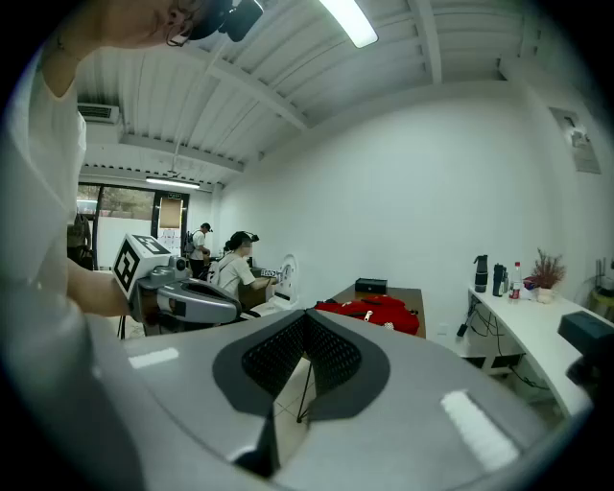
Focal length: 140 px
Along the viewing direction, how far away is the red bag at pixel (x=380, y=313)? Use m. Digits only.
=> 0.49
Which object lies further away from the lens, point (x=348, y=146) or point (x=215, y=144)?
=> point (x=215, y=144)
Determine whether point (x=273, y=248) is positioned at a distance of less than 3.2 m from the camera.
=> yes
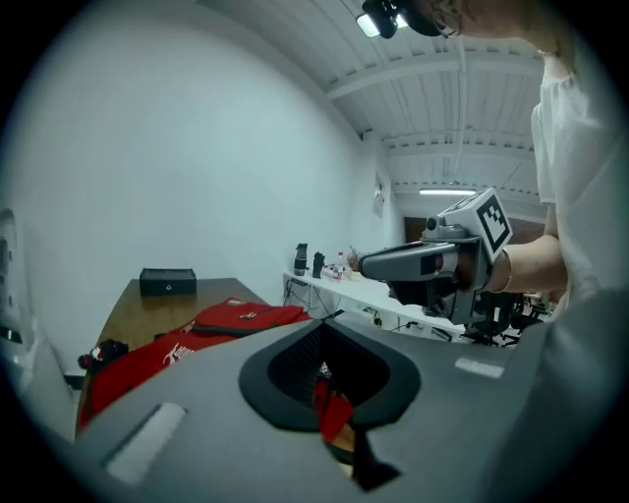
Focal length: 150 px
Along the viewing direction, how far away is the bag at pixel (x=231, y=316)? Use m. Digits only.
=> 0.26
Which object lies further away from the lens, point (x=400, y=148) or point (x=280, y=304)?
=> point (x=400, y=148)
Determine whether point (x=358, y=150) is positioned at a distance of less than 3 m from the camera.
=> yes
